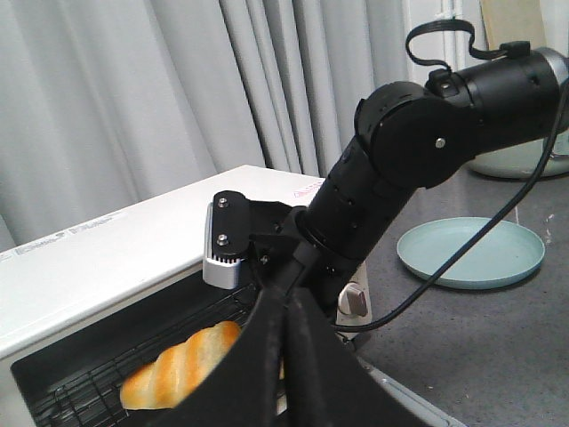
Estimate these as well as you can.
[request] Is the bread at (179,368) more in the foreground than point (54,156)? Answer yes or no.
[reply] Yes
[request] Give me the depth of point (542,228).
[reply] Close to 65.5 cm.
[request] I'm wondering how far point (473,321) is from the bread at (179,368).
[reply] ~33.5 cm
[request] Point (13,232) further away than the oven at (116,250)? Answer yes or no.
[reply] Yes
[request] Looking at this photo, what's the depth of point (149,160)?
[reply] Somewhere near 64.2 cm.
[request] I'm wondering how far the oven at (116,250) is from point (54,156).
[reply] My estimate is 25.4 cm.
